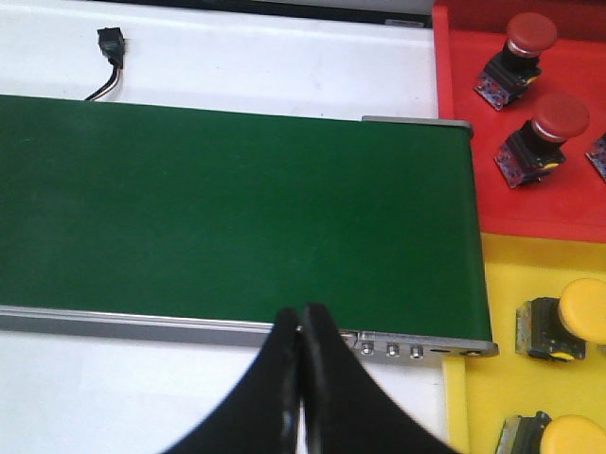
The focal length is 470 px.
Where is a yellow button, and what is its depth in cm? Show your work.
Location: (583, 295)
Edge pixels: (582, 279), (582, 338)
Span in pixels = 338 − 279 = 59 px
Physical span ≈ 3.4 cm
Distance = focal length × physical span ÷ span in pixels = 470 × 3.4 ÷ 59 = 27.1 cm
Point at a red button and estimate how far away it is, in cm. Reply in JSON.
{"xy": [533, 32], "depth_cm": 35.9}
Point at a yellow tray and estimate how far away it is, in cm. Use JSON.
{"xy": [509, 383], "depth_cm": 31.9}
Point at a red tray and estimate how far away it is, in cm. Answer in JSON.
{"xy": [562, 207], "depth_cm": 37.8}
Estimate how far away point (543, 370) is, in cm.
32.2
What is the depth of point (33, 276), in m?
0.275
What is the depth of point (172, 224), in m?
0.292
